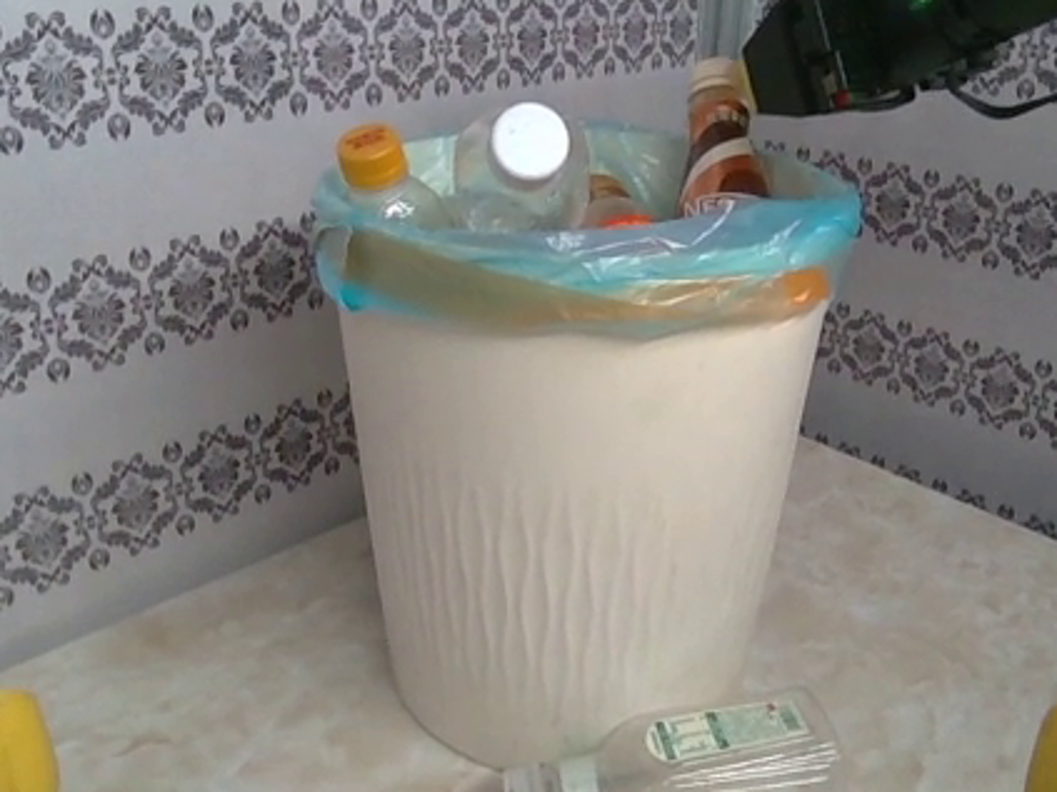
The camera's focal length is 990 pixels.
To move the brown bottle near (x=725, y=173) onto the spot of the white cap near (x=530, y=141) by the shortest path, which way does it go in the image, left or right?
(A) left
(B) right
(A)
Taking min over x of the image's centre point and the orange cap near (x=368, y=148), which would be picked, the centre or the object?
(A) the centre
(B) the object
(B)
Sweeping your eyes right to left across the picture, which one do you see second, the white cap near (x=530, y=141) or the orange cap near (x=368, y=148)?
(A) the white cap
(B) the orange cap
(B)
